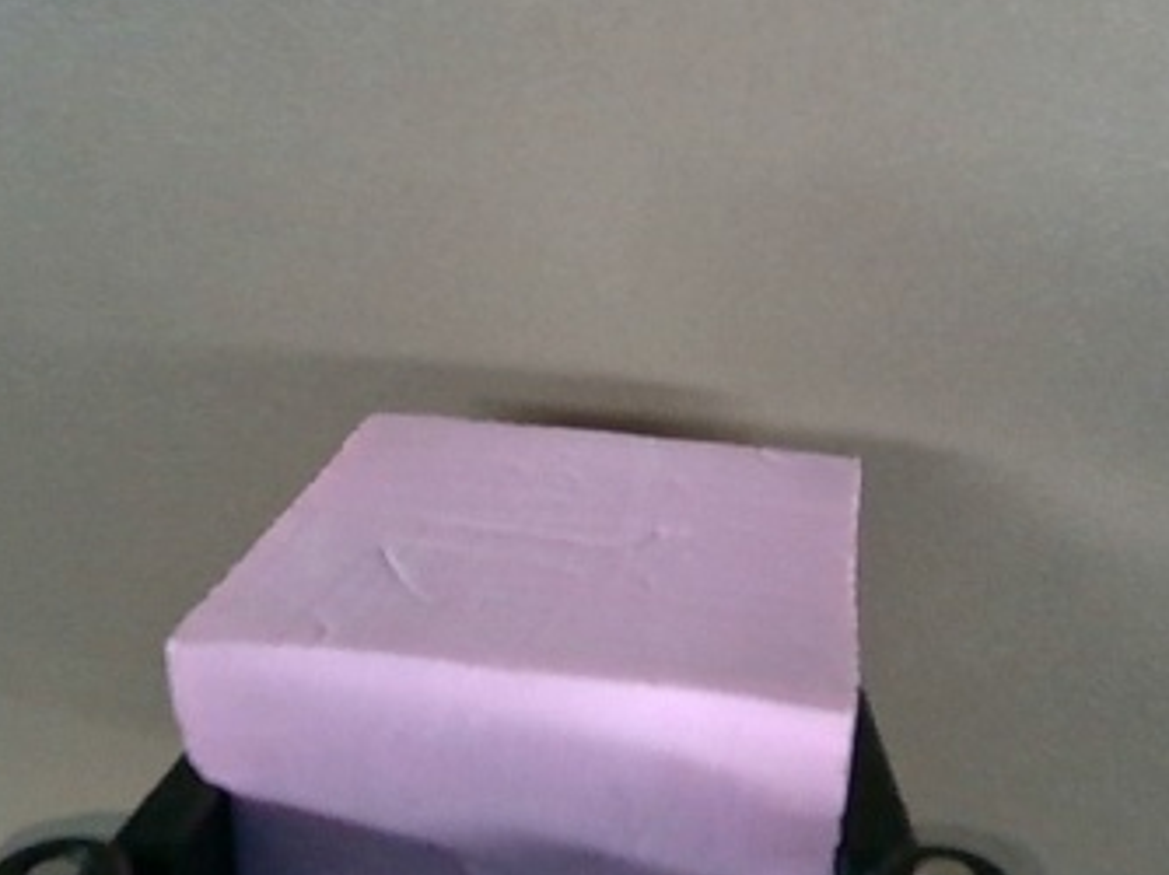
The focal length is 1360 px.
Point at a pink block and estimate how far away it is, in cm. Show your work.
Position in the image: (519, 694)
Opposite edges: (194, 757), (848, 757)
Size in pixels = 848 - 194 = 654 px
True size ~ 5.9 cm
Depth = focal length * true size / size in pixels = 1360 * 5.9 / 654 = 12.3 cm
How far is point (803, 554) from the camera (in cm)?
14.3
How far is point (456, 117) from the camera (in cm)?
19.8
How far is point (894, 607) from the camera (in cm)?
20.5
